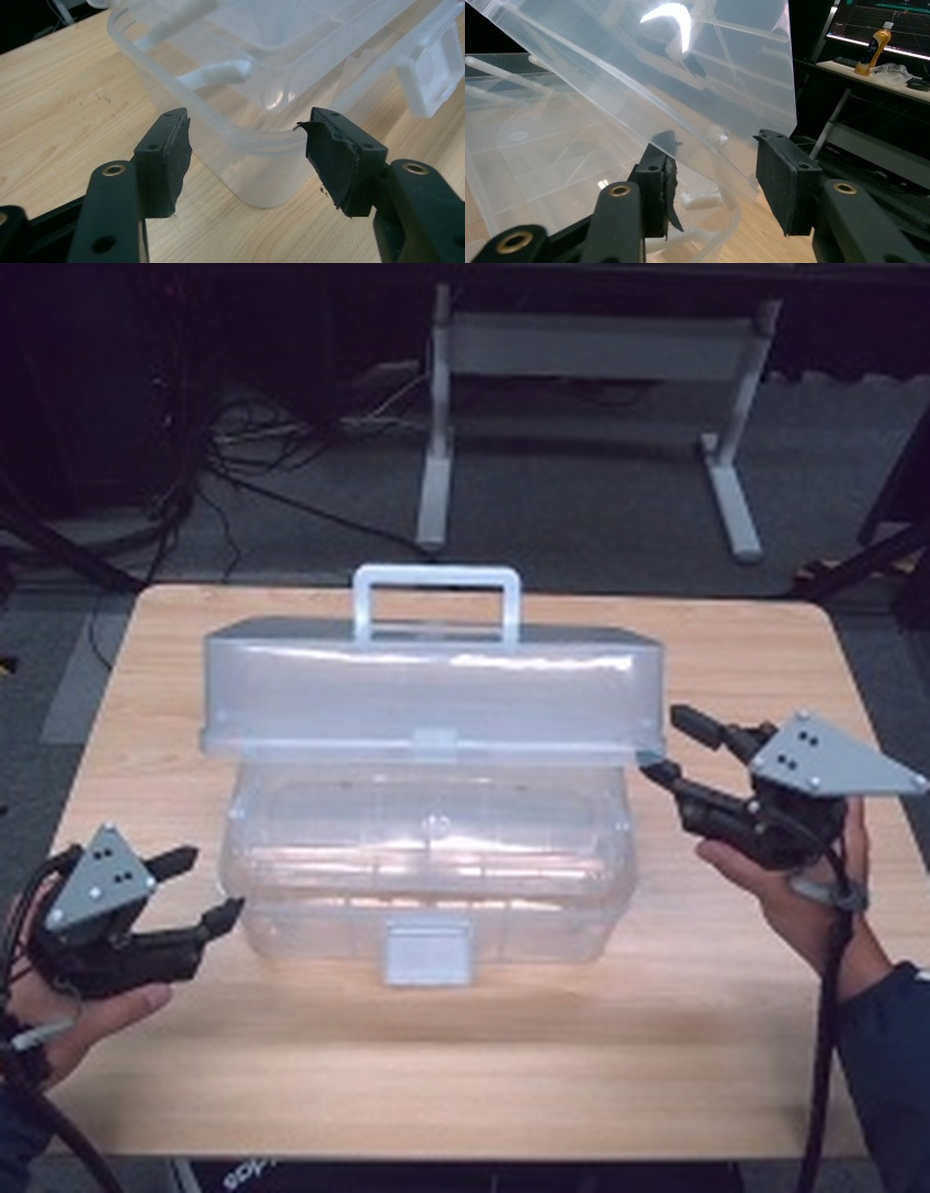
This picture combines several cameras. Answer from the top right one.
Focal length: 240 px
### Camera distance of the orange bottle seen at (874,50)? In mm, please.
Looks like 1029 millimetres.

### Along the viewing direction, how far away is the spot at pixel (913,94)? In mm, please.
Its depth is about 886 millimetres.

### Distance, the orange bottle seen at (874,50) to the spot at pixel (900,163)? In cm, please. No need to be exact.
It comes to 73 centimetres.

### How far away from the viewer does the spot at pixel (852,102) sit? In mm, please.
About 1573 millimetres.

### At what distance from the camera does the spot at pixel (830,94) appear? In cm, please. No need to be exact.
About 171 centimetres from the camera.

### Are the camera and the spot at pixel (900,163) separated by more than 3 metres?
no

